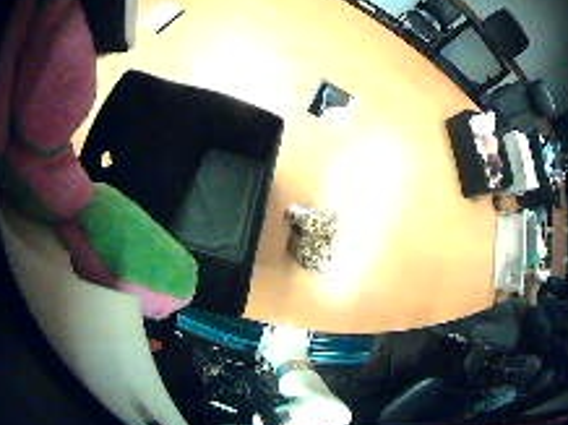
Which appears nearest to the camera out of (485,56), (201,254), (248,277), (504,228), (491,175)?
(248,277)

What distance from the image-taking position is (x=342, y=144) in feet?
1.84

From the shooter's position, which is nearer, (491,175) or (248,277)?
(248,277)

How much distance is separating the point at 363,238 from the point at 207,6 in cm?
103.1

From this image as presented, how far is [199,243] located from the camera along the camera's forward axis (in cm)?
49.5

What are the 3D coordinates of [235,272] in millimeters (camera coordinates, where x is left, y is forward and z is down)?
(105, 440, 130)

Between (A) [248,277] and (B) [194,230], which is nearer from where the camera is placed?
(A) [248,277]

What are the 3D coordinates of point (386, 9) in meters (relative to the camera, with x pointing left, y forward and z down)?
(-1.140, 1.272, -2.454)

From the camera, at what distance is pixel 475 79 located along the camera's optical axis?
1.34 metres

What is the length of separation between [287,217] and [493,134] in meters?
1.17

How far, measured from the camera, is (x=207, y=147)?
19.25 inches

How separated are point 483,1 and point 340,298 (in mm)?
3041

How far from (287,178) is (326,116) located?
0.24 metres

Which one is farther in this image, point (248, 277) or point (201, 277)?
point (201, 277)

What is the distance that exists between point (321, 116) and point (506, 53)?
1.06 meters

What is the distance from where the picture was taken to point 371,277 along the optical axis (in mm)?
569

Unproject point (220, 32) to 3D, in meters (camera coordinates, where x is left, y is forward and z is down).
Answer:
(0.279, 0.498, -0.583)

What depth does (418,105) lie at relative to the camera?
24.30 inches

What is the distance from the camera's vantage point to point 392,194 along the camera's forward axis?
58.4 cm

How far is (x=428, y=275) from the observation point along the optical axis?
603 millimetres

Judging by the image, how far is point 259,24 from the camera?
0.52 m

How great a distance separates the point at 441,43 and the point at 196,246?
1580mm

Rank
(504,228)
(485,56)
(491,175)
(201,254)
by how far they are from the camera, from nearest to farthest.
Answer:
(201,254) < (491,175) < (504,228) < (485,56)
